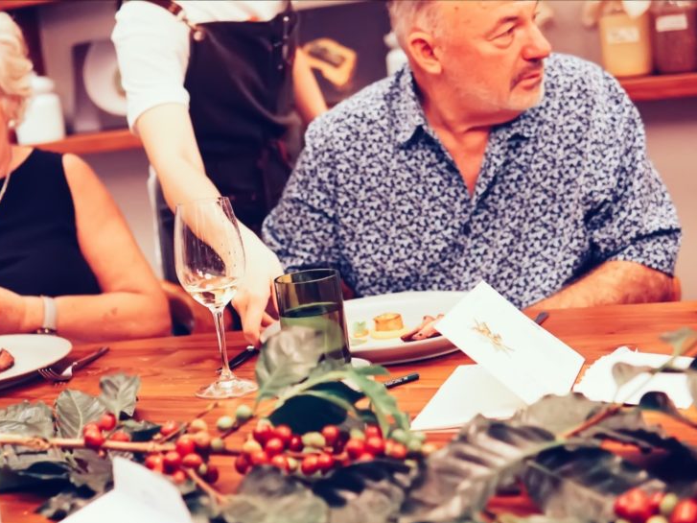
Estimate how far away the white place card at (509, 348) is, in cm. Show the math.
Edge pixels: (412, 427), (584, 358)
Physical size ≈ 19.8 cm
Apparent size = √((584 - 412)² + (427 - 358)²) = 185 px
Focal length ≈ 1030 px
Depth = focal length · physical size / apparent size = 1030 · 19.8 / 185 = 110.2 cm
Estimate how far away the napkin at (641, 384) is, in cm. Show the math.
Edge pixels: (574, 386), (692, 399)
Physical size ≈ 12.8 cm
Apparent size = √((692 - 574)² + (399 - 386)²) = 119 px
Depth = focal length · physical size / apparent size = 1030 · 12.8 / 119 = 110.8 cm
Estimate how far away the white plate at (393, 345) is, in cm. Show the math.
Edge pixels: (343, 307), (465, 294)
Physical size ≈ 19.5 cm
Apparent size = √((465 - 343)² + (307 - 294)²) = 123 px
Depth = focal length · physical size / apparent size = 1030 · 19.5 / 123 = 163.3 cm
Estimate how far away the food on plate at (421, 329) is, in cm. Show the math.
Edge pixels: (400, 338), (443, 314)
Physical size ≈ 6.5 cm
Apparent size = √((443 - 400)² + (338 - 314)²) = 49 px
Depth = focal length · physical size / apparent size = 1030 · 6.5 / 49 = 136.6 cm
